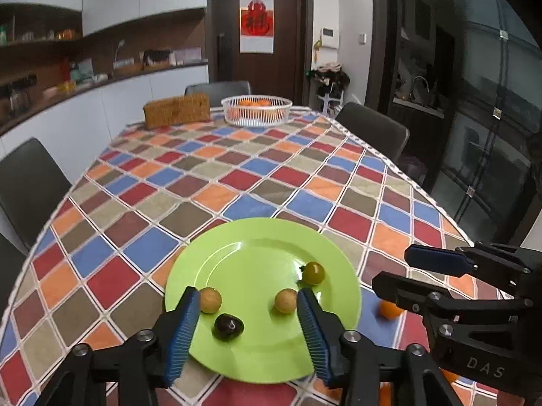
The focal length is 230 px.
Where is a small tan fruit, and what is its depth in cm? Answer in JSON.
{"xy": [210, 296], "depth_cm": 22.5}
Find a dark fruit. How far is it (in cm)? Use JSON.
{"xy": [228, 326], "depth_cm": 20.4}
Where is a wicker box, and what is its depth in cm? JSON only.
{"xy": [191, 108], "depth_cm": 75.5}
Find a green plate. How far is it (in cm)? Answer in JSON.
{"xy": [251, 259], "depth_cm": 29.3}
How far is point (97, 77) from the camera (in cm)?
129.7
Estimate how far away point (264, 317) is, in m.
0.23
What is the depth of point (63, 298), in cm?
24.0
